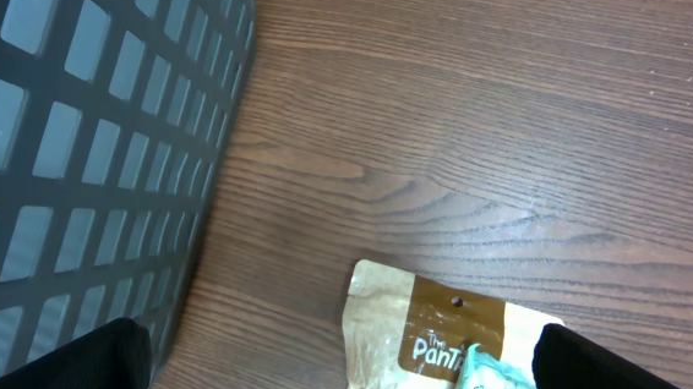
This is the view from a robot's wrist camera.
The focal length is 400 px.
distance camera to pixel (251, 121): 322 millimeters
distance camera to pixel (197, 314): 314 millimeters
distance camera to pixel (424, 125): 307 millimeters
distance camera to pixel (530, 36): 305 millimeters
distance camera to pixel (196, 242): 298 millimeters
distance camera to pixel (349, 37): 320 millimeters
